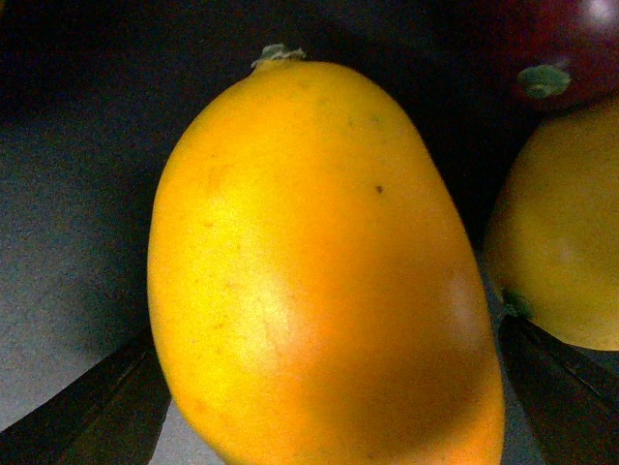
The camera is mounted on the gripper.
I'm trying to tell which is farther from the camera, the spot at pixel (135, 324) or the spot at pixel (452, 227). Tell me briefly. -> Farther: the spot at pixel (135, 324)
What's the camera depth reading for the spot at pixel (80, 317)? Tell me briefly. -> 9.4 cm or so.
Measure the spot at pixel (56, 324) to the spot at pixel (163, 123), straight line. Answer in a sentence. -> It's about 5.5 cm.
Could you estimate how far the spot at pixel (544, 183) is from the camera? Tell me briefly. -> Approximately 9.1 cm.
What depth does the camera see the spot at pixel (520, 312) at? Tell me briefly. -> 9.3 cm from the camera.
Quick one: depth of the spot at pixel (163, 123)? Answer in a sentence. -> Its depth is about 9.3 cm.
